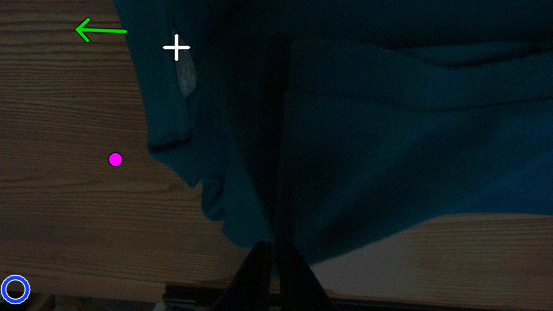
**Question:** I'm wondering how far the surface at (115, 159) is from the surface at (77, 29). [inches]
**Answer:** 4.8 in

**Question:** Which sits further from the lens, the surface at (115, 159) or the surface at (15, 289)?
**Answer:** The surface at (15, 289)

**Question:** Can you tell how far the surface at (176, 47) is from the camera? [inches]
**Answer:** 7.8 in

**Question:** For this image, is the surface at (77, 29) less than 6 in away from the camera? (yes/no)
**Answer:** No

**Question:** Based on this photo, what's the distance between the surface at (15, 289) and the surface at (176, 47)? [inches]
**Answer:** 22.0 in

